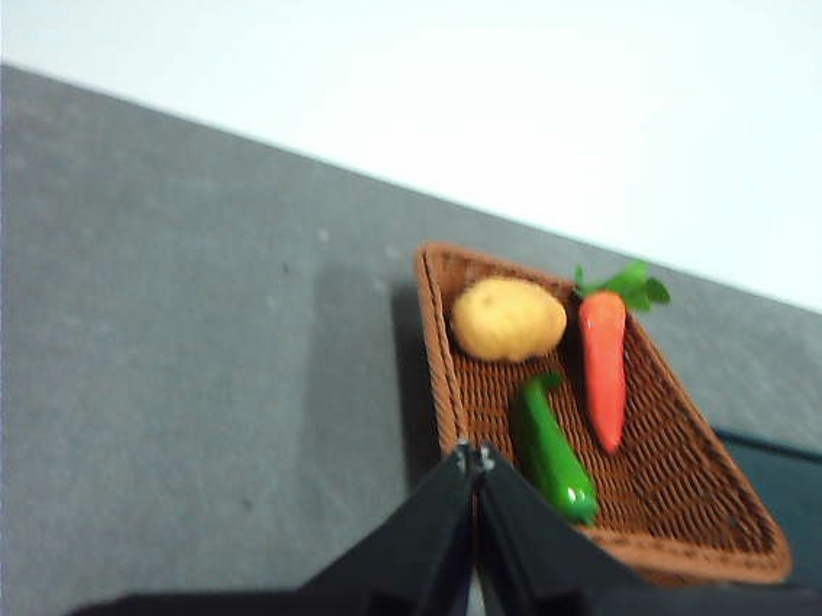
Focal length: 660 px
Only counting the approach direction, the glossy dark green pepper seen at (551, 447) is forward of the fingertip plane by 21.7 cm.
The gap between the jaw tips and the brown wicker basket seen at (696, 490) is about 31.1 cm.
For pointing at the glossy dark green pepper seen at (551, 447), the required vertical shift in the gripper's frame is down.
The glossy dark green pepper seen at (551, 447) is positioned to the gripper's right.
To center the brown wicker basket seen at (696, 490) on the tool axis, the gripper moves 13.6 cm right and 16.1 cm down.
